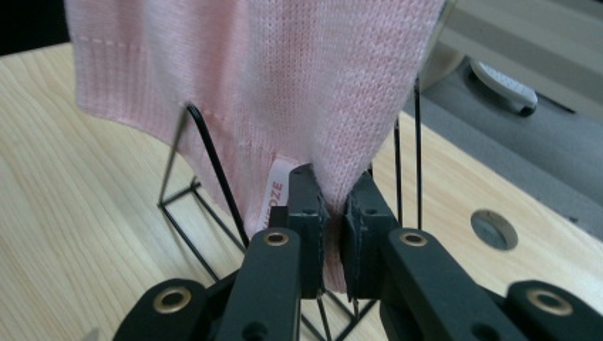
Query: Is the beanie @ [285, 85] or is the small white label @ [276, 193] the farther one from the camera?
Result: small white label
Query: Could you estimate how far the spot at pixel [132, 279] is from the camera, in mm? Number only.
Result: 241
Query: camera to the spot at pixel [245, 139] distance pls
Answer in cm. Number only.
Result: 13.9
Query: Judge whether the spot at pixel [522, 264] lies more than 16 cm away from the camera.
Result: yes
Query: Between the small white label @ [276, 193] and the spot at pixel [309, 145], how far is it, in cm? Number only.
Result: 3.6
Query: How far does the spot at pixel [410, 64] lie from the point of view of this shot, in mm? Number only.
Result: 72
